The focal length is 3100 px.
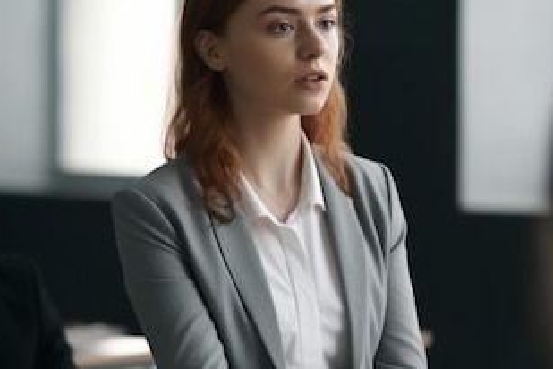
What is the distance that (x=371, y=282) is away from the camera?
4458 mm

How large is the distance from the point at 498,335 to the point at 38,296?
3.88 meters

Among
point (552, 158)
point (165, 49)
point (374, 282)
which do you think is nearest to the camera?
point (552, 158)

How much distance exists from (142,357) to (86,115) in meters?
4.19

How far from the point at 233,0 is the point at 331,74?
0.18 metres

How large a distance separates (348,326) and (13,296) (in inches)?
57.1

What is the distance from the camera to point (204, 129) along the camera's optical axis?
14.6 ft

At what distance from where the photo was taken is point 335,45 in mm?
4511

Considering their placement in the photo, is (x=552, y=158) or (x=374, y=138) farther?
(x=374, y=138)

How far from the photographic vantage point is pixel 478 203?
965 cm

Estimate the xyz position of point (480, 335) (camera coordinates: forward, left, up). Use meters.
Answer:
(9.52, -0.63, -0.47)

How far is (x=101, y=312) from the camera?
11312 millimetres

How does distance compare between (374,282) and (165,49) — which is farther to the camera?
(165,49)

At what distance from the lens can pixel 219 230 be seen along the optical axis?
14.1 feet

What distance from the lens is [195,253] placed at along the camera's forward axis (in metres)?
4.24

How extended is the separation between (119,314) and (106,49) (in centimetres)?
116

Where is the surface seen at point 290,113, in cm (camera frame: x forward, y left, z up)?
(448, -2, 10)

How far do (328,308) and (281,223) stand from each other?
14 centimetres

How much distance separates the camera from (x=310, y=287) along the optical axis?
4371mm

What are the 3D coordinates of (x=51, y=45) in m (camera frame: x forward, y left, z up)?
(12.06, 0.88, 0.54)

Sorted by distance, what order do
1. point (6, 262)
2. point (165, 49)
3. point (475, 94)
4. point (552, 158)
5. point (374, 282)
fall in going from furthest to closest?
point (165, 49), point (475, 94), point (6, 262), point (374, 282), point (552, 158)

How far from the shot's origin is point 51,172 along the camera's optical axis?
12083 millimetres
